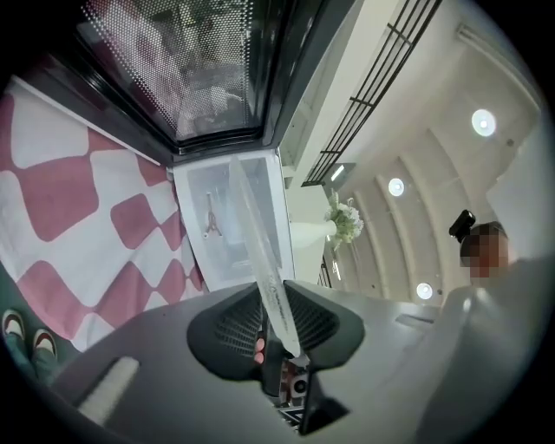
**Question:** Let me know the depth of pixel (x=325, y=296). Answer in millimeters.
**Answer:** Somewhere near 75 mm.

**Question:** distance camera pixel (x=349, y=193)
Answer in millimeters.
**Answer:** That's 4553 mm.

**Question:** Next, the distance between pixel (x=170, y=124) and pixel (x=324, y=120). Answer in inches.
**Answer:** Estimated: 112.7 in.

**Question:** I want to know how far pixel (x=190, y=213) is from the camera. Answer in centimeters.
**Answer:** It's roughly 25.4 cm from the lens.

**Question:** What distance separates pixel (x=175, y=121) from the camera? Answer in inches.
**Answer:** I'd estimate 5.1 in.

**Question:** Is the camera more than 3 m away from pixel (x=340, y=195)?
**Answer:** Yes.

